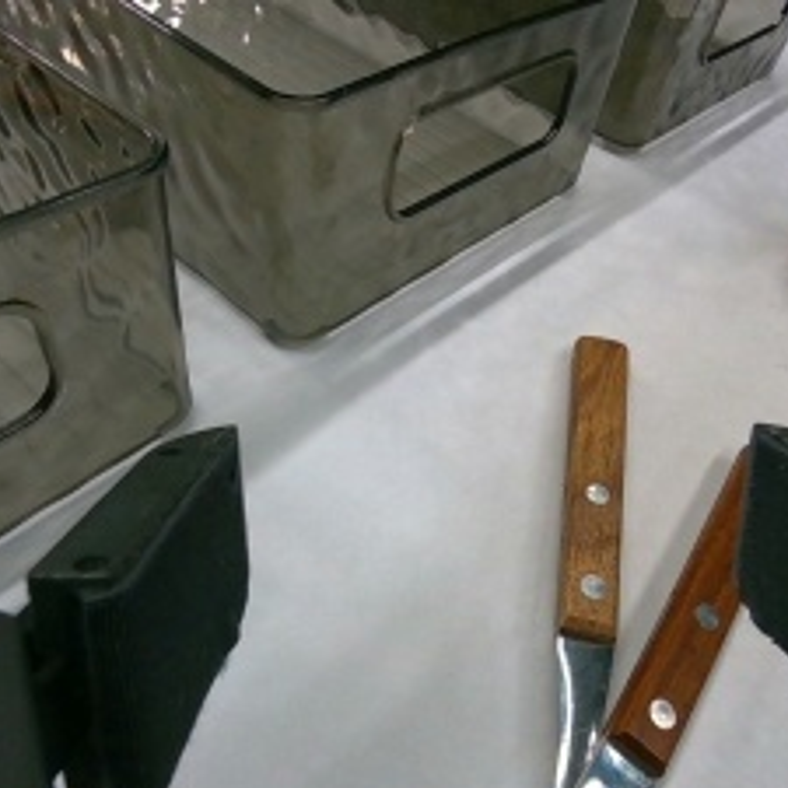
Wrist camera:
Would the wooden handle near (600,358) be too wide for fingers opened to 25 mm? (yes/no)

no

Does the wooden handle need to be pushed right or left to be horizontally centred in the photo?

left

